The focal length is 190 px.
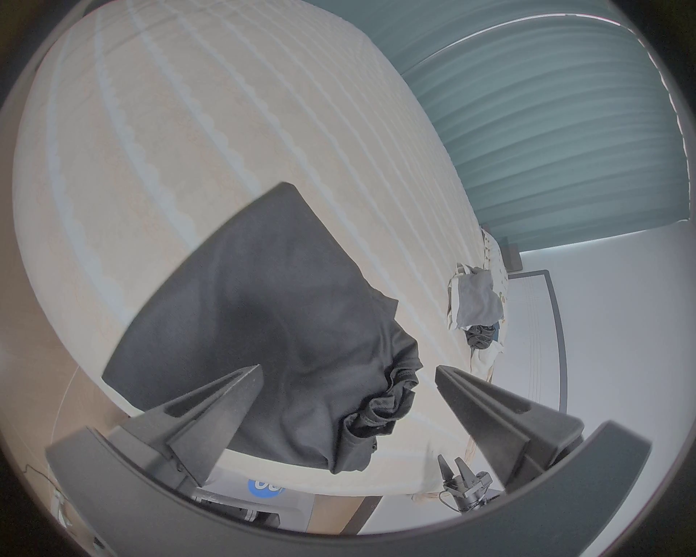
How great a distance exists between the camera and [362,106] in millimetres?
318

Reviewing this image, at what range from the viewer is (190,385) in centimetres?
9.7

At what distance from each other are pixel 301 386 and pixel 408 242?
294mm

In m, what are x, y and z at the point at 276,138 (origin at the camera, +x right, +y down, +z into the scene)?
(-0.082, -0.163, 0.179)

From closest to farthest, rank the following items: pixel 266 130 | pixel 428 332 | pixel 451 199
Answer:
pixel 266 130, pixel 428 332, pixel 451 199

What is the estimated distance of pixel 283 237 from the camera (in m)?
0.161

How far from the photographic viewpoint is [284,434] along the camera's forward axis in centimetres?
13.1

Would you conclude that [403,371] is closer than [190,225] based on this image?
No

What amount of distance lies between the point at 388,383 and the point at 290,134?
0.345m

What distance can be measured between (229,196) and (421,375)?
0.402 meters

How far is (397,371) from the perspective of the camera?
237 millimetres

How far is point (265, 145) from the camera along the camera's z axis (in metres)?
0.171

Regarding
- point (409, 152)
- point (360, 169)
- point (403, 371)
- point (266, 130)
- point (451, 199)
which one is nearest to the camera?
point (266, 130)

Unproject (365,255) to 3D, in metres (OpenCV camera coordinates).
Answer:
(0.026, -0.031, 0.255)

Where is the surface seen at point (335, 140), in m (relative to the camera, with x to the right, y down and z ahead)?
(-0.016, -0.208, 0.245)

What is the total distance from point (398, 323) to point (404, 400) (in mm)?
107

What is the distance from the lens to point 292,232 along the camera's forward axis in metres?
0.167

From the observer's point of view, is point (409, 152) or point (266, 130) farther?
point (409, 152)

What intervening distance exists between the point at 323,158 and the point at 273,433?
31.0 cm

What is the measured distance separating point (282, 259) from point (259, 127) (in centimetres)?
16.0

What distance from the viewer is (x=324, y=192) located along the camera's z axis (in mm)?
219

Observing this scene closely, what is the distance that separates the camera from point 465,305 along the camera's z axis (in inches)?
17.41

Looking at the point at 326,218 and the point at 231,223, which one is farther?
the point at 326,218
